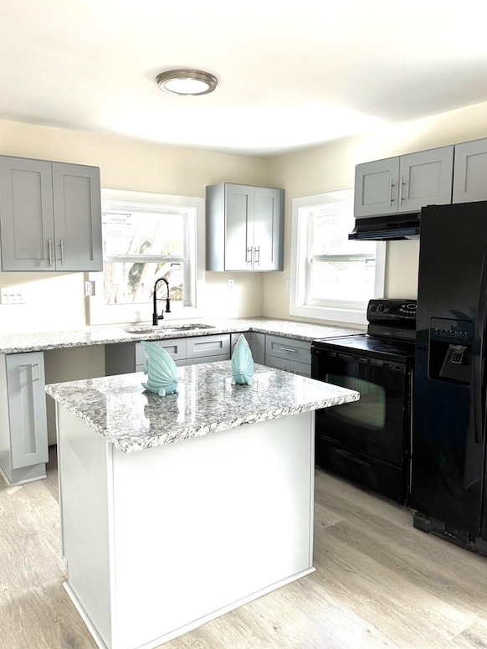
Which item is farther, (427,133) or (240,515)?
(427,133)

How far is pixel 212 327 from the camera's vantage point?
4.12 meters

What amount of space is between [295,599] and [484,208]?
1.95 metres

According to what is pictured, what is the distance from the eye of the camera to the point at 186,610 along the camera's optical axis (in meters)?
1.97

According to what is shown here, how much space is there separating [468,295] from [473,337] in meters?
0.21

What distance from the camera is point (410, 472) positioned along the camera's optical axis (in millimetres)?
2932

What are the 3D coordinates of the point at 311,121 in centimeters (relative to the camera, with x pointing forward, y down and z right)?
(353, -142, 48)

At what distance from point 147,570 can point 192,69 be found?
2.35 m

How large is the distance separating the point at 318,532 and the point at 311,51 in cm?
244

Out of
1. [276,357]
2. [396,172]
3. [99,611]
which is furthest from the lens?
[276,357]

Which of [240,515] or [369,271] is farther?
[369,271]

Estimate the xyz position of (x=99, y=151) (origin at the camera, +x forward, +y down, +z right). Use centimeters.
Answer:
(390, -134, -112)

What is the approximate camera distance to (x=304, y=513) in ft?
7.51

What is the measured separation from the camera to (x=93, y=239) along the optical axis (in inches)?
143

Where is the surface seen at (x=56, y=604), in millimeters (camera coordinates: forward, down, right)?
(2131, 1175, -787)

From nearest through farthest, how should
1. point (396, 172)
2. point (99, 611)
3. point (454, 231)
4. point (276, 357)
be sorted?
point (99, 611), point (454, 231), point (396, 172), point (276, 357)

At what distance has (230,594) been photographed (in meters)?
2.09

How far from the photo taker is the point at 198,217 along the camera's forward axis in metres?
4.46

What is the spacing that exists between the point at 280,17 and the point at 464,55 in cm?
99

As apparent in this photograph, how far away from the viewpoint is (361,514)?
9.66 ft

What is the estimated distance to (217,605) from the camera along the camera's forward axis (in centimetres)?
206

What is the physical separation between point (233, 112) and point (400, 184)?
1186 mm

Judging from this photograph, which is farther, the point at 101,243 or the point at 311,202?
the point at 311,202
